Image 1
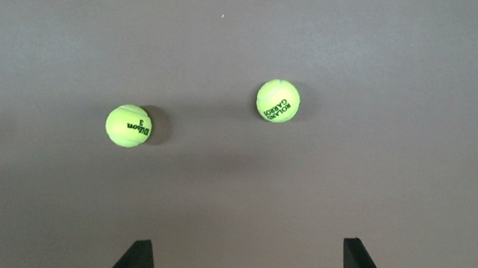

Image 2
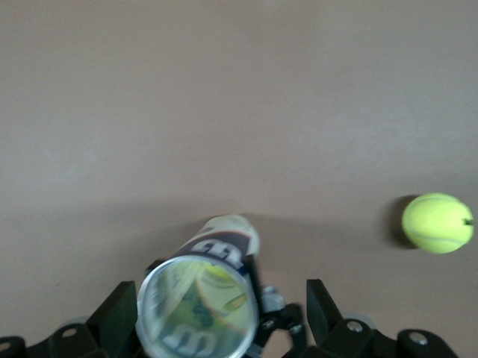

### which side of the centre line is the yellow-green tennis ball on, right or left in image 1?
Left

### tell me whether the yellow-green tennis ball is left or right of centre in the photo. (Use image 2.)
Right

